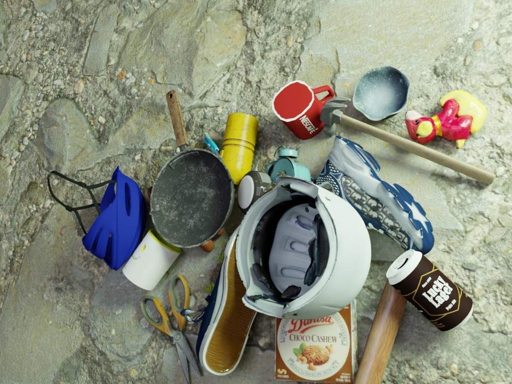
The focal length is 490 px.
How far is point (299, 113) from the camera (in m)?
0.94
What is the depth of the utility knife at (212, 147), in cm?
105.7
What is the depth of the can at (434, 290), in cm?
78.6
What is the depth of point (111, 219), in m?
1.00
